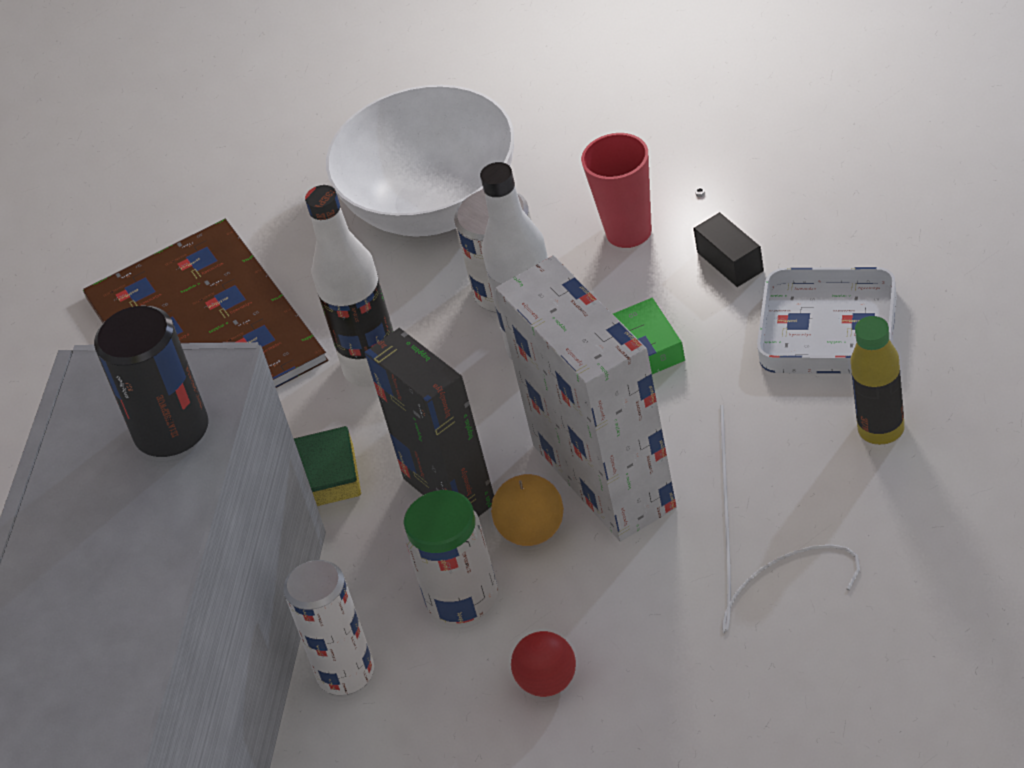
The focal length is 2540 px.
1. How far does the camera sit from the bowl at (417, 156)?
The range from the camera to the bowl at (417, 156) is 2.71 m.
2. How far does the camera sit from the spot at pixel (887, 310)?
The range from the camera to the spot at pixel (887, 310) is 2.46 m.
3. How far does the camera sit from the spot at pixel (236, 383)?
The range from the camera to the spot at pixel (236, 383) is 2.18 m.
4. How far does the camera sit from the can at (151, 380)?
The range from the camera to the can at (151, 380) is 2.06 m.
